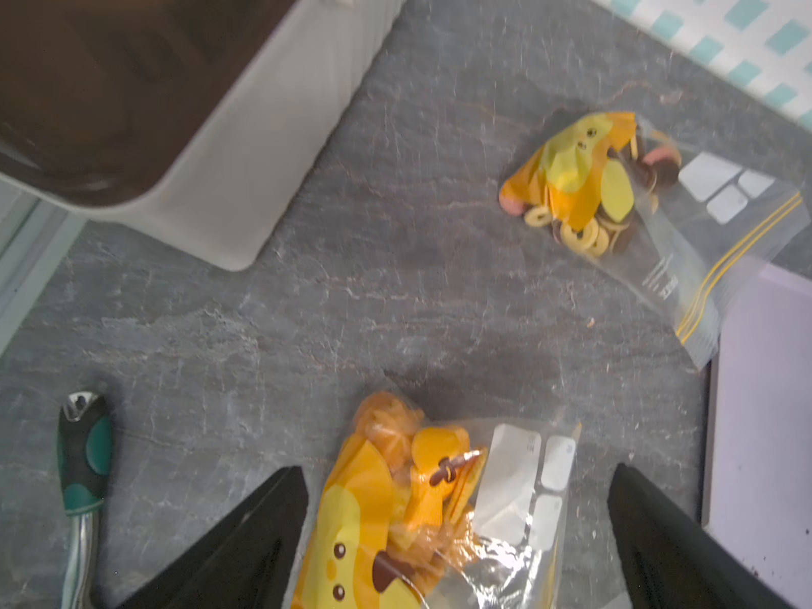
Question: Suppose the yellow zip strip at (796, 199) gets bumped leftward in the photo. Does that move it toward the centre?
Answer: Yes

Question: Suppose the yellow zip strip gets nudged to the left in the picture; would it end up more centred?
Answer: Yes

